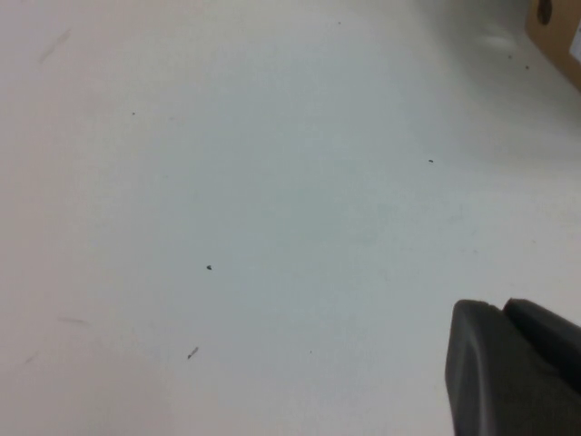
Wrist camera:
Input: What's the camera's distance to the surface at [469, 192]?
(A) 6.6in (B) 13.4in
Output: (B) 13.4in
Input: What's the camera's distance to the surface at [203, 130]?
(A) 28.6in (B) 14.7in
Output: (B) 14.7in
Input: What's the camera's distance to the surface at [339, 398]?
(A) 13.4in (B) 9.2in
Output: (B) 9.2in
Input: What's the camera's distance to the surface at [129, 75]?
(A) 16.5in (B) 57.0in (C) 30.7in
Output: (A) 16.5in
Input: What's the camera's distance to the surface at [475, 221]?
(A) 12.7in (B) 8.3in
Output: (A) 12.7in
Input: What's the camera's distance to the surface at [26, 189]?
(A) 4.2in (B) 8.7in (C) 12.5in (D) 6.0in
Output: (C) 12.5in
